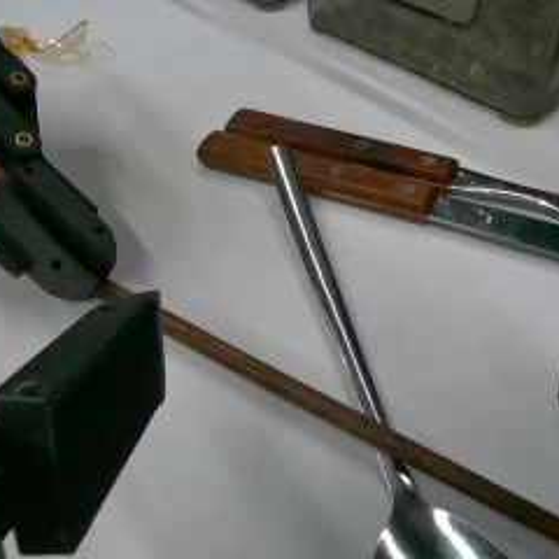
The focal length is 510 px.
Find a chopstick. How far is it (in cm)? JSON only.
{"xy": [273, 378], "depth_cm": 14.5}
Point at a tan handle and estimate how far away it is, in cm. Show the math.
Pixel: (310, 138)
Edges: (230, 119), (454, 173)
Span in pixels = √((454 − 230)² + (173 − 119)²) = 230 px
True span ≈ 9.5 cm
Distance = focal length × true span / span in pixels = 510 × 9.5 / 230 = 21.1 cm
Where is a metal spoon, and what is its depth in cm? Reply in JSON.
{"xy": [427, 534], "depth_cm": 11.3}
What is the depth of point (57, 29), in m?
0.320
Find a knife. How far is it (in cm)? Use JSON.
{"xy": [362, 171], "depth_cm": 18.7}
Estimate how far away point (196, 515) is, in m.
0.124
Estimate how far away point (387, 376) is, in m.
0.144
